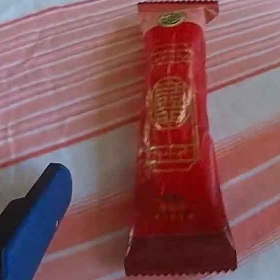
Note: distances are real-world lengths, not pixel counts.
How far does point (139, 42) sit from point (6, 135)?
84mm

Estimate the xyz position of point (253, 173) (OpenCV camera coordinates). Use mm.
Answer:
(52, 17, 138)

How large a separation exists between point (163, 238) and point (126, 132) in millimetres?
54

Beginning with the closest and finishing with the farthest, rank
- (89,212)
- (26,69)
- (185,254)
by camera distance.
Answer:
(185,254) → (89,212) → (26,69)

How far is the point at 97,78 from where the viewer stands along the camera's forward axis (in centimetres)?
15.2

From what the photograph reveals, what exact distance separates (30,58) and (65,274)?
107 millimetres

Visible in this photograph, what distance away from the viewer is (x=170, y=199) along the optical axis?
11.5cm

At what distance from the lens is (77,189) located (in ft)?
0.444

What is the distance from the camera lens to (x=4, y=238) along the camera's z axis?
3.18 inches

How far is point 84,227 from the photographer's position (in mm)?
130

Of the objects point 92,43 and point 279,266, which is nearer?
point 279,266

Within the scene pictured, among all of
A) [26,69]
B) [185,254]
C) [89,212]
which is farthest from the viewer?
[26,69]

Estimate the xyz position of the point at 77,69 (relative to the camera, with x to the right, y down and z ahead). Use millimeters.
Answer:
(-32, -35, 153)

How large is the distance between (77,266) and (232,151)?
0.088m

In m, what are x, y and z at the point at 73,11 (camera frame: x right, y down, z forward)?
(-0.040, -0.072, 0.165)

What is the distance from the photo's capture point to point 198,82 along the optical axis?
12.8 cm

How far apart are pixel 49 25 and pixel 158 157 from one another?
10.0 cm

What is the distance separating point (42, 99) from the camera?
0.148 meters

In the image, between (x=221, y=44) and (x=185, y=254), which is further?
(x=221, y=44)

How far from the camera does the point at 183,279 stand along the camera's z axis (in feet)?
0.405

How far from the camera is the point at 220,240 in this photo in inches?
4.31

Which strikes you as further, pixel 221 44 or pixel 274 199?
pixel 221 44

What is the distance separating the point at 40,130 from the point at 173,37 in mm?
76
